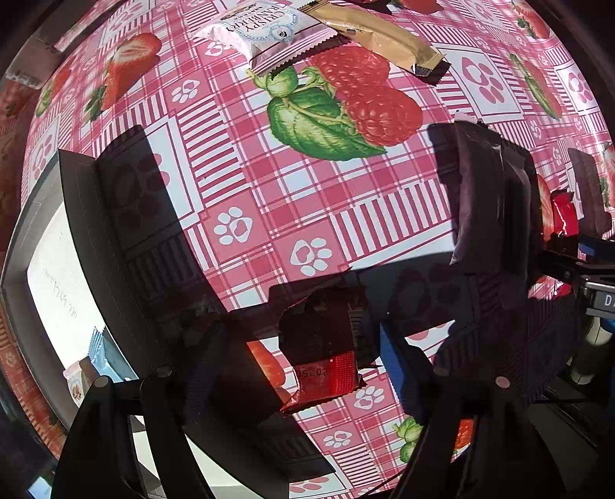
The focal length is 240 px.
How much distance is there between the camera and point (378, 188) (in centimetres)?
10.9

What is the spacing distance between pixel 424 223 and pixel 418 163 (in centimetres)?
3.3

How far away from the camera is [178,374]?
0.07 metres

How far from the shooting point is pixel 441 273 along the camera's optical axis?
114 mm

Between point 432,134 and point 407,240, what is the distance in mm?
64

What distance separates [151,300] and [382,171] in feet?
0.47

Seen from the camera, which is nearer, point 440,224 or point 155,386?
point 155,386

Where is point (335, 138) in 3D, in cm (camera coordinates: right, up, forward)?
(1.7, 6.1, 10.6)

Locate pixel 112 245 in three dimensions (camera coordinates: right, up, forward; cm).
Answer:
(-11.0, 1.0, 10.5)

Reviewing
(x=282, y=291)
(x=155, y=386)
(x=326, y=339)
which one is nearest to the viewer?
(x=155, y=386)

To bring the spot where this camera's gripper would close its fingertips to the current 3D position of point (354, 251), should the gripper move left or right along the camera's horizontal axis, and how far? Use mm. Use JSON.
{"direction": "right", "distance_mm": 26}

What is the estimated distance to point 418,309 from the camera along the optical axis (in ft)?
0.38

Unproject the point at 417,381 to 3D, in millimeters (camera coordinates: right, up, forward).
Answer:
(39, -41, 66)

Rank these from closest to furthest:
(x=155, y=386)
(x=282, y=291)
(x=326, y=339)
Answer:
(x=155, y=386) < (x=326, y=339) < (x=282, y=291)

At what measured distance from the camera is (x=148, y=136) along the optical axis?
4.14 inches

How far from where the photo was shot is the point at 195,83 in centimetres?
10.1

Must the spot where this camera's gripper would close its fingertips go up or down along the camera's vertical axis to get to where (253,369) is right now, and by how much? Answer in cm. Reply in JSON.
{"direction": "down", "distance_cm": 2.6}

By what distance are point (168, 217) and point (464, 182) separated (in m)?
0.16

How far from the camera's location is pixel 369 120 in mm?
105

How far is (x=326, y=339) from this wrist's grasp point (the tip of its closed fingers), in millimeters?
37

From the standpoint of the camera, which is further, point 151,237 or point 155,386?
point 151,237

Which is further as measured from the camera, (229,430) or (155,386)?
(229,430)

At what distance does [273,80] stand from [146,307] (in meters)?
0.15

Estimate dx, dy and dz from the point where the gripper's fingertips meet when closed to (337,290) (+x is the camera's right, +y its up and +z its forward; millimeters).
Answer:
(17, 21, -23)

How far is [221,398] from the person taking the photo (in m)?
0.12

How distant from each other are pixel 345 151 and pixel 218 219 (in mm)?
71

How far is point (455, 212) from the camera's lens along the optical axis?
110 mm
